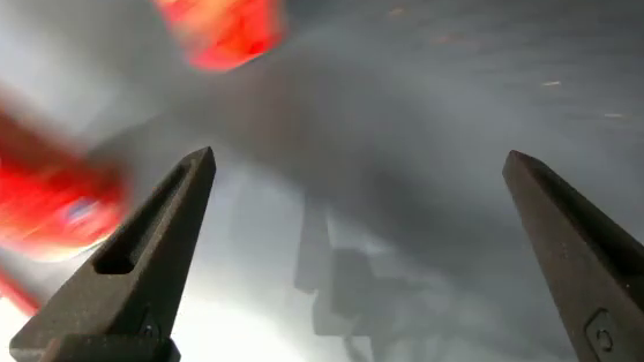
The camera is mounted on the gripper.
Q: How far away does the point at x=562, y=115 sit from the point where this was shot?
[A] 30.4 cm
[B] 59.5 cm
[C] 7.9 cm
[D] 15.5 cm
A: A
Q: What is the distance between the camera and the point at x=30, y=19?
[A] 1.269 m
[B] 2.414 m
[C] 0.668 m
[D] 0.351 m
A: D
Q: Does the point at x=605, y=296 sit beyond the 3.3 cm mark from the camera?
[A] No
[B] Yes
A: B
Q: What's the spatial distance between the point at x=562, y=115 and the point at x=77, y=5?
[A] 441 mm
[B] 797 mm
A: A
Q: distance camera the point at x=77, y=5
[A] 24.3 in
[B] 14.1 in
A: B
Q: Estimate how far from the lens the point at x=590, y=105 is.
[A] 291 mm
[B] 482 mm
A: A
